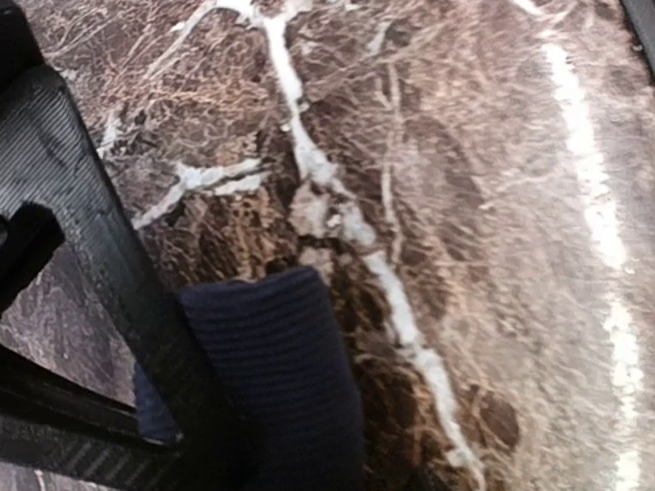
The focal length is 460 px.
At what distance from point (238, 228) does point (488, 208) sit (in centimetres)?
6.8

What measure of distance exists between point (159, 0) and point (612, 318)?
0.18 meters

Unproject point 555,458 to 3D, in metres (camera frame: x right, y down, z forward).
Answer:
(0.056, 0.051, 0.094)

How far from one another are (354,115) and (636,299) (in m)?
0.09

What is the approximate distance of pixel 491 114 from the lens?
107mm

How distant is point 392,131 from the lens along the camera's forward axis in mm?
115

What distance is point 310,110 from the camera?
12.3cm

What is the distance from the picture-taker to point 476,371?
103 mm

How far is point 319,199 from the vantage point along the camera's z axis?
0.12 m

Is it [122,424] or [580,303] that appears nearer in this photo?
[122,424]

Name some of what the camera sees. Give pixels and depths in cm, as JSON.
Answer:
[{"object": "dark navy underwear", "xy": [288, 387], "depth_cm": 8.2}]

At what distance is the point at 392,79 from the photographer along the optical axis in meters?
0.12

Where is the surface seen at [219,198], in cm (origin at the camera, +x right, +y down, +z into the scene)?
(-3.1, -1.4, 13.1)

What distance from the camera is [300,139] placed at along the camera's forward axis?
0.12m

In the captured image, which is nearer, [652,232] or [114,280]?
[114,280]

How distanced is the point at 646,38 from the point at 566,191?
5.1 cm

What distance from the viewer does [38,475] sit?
0.500ft

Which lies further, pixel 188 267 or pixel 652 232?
pixel 188 267
